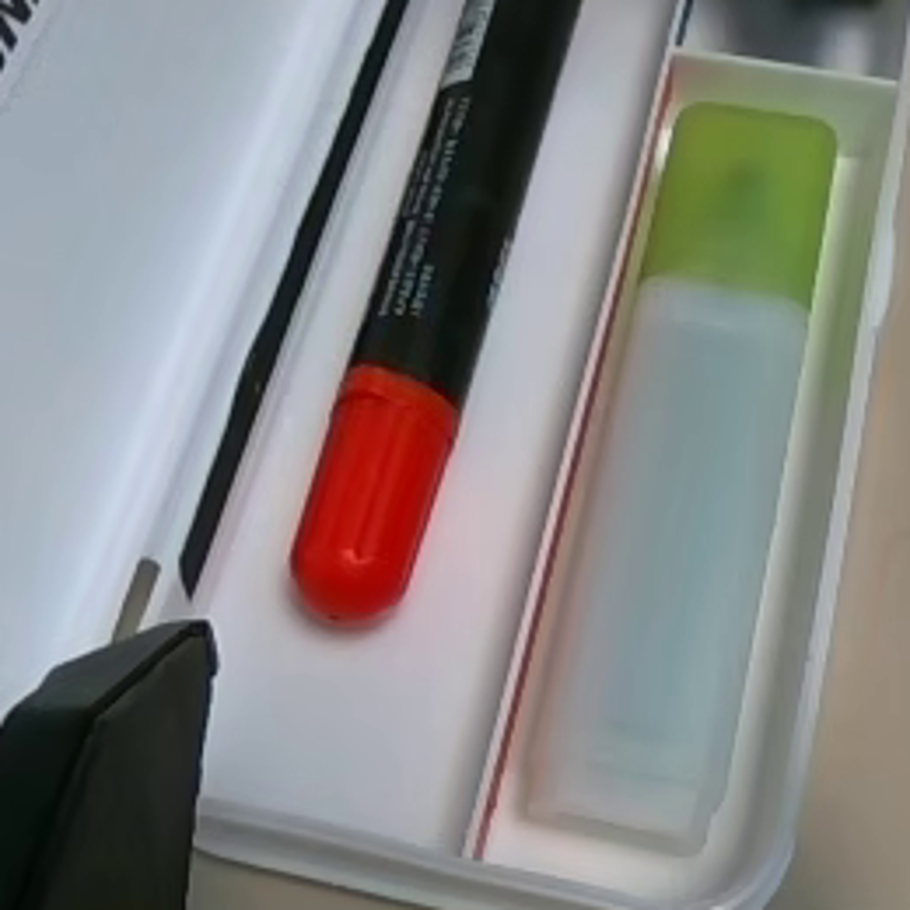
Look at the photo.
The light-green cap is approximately 25 mm in width.
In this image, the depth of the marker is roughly 186 mm.
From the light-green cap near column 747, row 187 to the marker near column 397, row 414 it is 65 mm.
